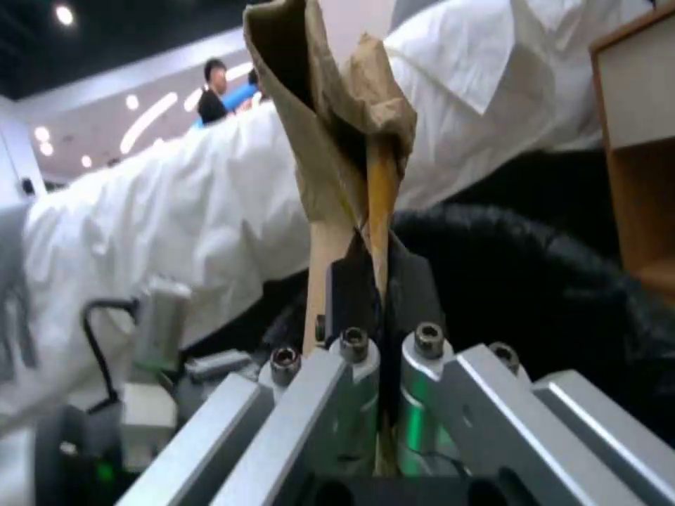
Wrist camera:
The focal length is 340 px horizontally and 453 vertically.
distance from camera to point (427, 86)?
Point (427, 86) sits about 0.63 m away.
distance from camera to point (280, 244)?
Point (280, 244) sits about 0.58 m away.
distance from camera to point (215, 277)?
Point (215, 277) sits about 0.56 m away.
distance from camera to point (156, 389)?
Point (156, 389) sits about 0.22 m away.
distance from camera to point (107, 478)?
Point (107, 478) sits about 0.19 m away.
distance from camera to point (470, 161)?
Point (470, 161) sits about 0.67 m away.
